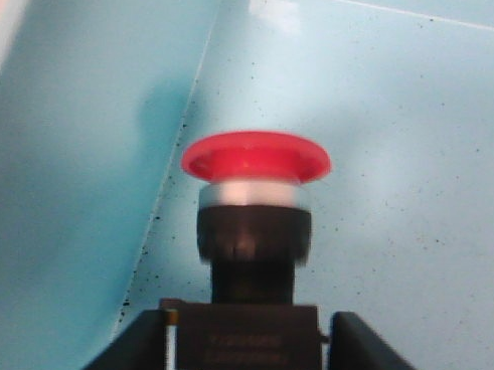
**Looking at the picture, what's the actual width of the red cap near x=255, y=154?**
1.1 centimetres

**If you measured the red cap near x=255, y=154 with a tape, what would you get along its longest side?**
3.7 centimetres

